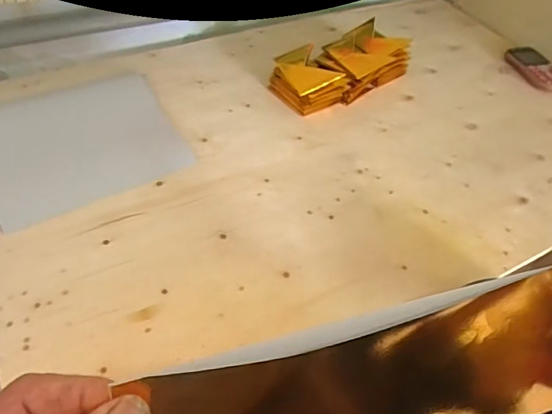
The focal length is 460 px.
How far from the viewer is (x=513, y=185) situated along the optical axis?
0.672 m

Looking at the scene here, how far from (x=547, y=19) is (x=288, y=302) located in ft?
2.712

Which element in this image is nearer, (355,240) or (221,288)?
(221,288)

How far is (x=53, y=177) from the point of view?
0.602m

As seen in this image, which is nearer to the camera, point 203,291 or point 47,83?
point 203,291

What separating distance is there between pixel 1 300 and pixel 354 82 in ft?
1.890

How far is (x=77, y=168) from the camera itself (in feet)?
2.029

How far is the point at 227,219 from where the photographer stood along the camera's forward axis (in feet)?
1.892

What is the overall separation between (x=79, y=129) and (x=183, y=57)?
24.9 cm

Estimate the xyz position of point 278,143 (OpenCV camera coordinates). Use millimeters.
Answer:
(3, -96, 686)

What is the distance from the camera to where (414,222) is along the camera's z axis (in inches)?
23.56

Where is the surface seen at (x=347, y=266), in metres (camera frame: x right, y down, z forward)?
(0.085, 0.071, 0.543)

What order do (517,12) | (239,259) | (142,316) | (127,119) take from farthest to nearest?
(517,12) → (127,119) → (239,259) → (142,316)

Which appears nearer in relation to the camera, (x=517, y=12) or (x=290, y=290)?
(x=290, y=290)

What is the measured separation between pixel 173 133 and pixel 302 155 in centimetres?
19.4

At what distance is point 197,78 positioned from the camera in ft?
2.580

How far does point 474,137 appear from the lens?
739 mm

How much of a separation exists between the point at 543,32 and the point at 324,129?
0.565m

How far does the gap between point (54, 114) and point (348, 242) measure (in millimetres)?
476

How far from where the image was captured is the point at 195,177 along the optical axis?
0.623 meters

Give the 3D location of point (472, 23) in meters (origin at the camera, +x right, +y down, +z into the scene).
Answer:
(0.438, -0.410, 1.019)

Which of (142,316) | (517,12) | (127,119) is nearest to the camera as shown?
(142,316)

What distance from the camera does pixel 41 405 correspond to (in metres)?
0.167
